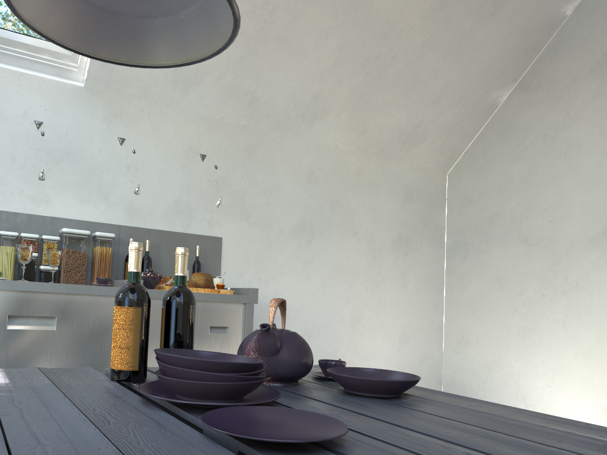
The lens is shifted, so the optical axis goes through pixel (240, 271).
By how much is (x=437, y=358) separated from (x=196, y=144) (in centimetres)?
300

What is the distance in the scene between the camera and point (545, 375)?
161 inches

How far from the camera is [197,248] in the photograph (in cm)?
367

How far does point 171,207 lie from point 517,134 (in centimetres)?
304

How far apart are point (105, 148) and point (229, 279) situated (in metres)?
1.27

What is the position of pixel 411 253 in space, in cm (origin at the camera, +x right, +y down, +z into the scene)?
(158, -16, 478)

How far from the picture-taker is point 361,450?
2.55 ft

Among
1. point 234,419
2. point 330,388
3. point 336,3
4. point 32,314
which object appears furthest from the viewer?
point 336,3

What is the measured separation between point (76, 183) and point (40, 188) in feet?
0.75

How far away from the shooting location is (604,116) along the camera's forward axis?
12.6 ft

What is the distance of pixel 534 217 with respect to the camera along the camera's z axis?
424cm

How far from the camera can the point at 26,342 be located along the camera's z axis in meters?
2.68

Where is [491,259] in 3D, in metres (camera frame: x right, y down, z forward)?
(2.22, -0.11, 4.56)

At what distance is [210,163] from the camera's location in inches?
150

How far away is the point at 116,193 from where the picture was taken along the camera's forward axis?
3483 mm

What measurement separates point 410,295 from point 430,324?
0.37 m

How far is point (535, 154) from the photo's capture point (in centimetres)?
427

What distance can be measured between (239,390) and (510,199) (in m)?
4.24

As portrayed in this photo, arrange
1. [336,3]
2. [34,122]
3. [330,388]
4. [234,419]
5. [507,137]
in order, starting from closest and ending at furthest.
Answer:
[234,419] → [330,388] → [34,122] → [336,3] → [507,137]

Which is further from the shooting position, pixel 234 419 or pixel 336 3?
pixel 336 3

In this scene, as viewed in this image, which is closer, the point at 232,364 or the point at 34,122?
the point at 232,364

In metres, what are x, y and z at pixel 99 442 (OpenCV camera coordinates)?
(-0.20, 0.24, 0.73)

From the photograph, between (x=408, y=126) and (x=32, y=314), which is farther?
(x=408, y=126)
